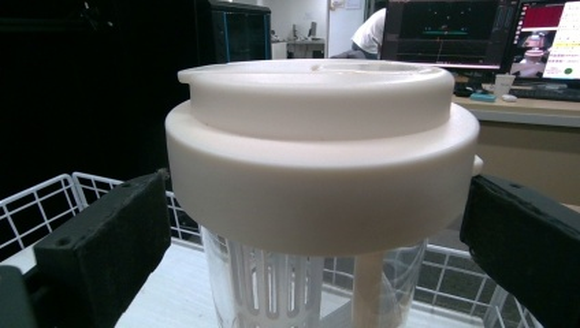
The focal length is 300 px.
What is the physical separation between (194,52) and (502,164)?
1.42m

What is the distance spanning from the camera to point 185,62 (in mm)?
1225

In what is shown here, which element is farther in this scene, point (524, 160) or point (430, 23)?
point (430, 23)

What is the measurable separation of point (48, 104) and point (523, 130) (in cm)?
187.6

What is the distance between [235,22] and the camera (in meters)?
1.42

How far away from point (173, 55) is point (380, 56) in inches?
44.80

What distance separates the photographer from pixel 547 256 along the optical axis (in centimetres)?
6.4

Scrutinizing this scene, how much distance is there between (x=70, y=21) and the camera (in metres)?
1.06

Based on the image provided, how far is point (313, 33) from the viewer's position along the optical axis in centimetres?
470.1

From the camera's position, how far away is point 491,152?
4.344ft

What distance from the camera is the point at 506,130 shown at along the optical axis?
1.27m

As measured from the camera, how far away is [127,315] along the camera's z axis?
8.39 inches

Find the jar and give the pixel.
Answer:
(322, 205)

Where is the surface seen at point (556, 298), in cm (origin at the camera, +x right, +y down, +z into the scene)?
(5.7, 2.9, 6.3)

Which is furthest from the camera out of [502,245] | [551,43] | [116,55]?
[551,43]

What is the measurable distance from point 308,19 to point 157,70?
4004 mm

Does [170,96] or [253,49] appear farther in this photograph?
[253,49]

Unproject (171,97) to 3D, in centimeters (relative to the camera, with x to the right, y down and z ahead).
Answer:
(-51.0, -28.6, 128.4)
